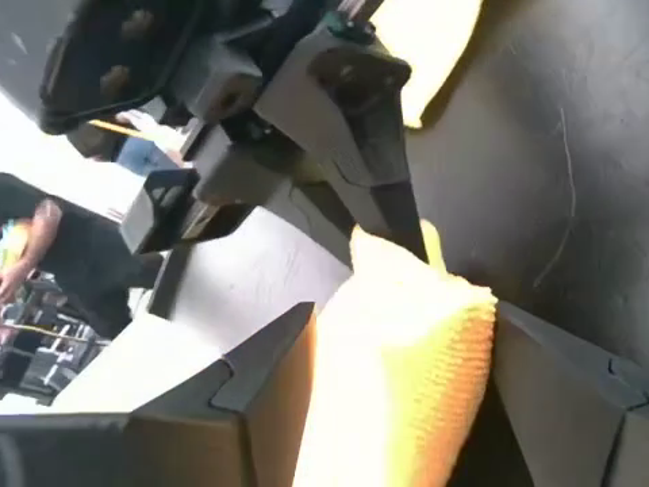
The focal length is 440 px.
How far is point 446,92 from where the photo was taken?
0.819ft

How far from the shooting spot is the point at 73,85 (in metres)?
0.121

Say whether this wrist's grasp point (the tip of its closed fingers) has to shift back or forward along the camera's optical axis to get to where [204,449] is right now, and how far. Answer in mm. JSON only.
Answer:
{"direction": "back", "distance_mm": 59}

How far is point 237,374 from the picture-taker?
70mm

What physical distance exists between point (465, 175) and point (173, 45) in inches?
5.26

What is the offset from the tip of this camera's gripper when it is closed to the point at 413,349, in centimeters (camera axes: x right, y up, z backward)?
(0.4, -0.8, -0.6)

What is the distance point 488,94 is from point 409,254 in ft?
0.406

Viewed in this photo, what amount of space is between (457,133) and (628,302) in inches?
5.12

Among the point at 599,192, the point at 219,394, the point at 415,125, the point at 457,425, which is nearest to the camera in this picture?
the point at 219,394

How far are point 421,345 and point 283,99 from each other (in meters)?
0.084

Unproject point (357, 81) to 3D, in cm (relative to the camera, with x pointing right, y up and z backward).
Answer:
(1.1, 5.2, -14.1)

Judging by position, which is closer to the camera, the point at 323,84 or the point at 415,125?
the point at 323,84

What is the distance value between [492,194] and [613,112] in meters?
0.053

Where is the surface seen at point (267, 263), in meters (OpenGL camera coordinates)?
(-0.045, -0.016, -0.359)

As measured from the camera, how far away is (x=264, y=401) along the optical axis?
67 mm

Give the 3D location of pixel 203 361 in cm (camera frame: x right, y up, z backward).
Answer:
(-8.1, -8.1, -30.5)

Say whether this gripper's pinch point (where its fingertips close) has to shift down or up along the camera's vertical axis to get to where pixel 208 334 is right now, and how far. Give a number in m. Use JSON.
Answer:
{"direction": "down", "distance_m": 0.060}

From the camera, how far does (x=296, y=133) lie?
5.61 inches

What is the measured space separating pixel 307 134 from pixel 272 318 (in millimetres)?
186

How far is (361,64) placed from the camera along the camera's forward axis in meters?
0.138

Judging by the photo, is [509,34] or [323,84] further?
[509,34]

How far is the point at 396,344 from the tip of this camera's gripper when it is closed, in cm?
1.1

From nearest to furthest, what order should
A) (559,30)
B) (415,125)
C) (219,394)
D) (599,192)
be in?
(219,394), (599,192), (559,30), (415,125)

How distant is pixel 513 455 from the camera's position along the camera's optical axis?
0.126 m

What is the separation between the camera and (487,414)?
0.139 m

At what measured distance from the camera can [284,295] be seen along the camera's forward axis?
1.003ft

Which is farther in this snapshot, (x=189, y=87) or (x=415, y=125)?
(x=415, y=125)
